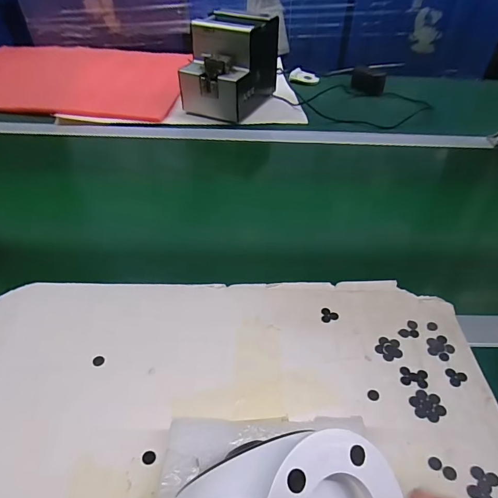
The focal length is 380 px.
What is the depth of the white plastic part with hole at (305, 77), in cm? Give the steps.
Edges: (289, 73), (319, 80)
Actual size ≈ 7.5 cm
Apparent size = √((319 - 289)² + (80 - 73)²) = 31 px
Depth = focal length × actual size / apparent size = 380 × 7.5 / 31 = 91.9 cm
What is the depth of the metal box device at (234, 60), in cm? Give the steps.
Edges: (229, 11), (229, 123)
Actual size ≈ 22.1 cm
Apparent size = 123 - 11 = 112 px
Depth = focal length × actual size / apparent size = 380 × 22.1 / 112 = 75.0 cm
